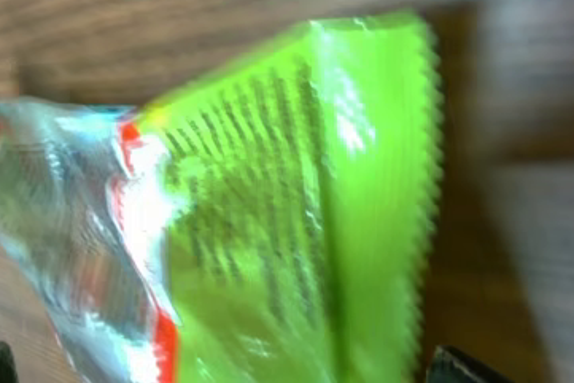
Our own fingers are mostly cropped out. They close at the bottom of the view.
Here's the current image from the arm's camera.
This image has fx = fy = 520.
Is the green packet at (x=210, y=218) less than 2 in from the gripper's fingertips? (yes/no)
Yes.

